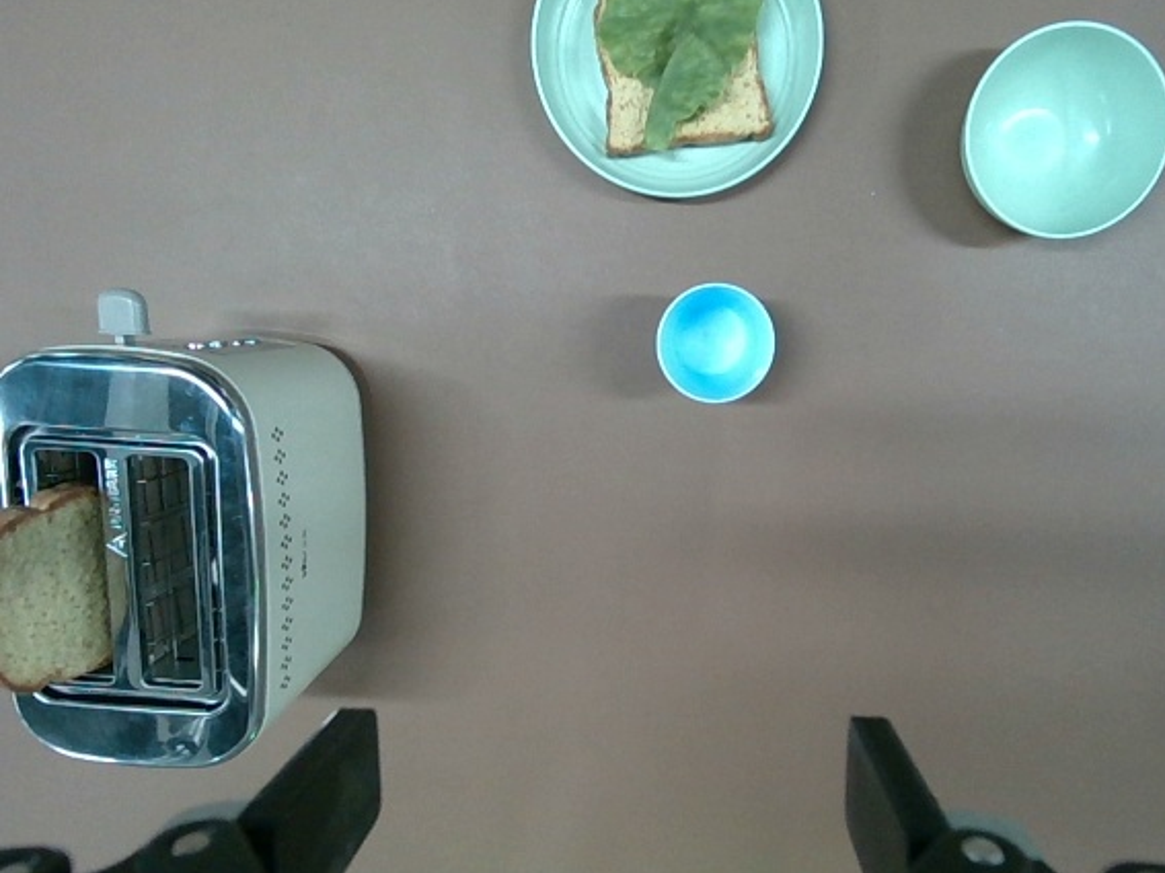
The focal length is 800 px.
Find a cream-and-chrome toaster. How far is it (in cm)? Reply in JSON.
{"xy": [220, 448], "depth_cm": 43.7}
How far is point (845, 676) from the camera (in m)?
0.645
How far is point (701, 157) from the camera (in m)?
0.568
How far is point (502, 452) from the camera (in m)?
0.615
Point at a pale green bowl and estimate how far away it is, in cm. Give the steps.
Position in the image: (1071, 111)
Opposite edges: (1067, 21), (1067, 237)
Apparent span = 237 - 21 = 216 px
True span ≈ 13.6 cm
Distance from the camera = focal length · true span / apparent span = 800 · 13.6 / 216 = 50.4 cm
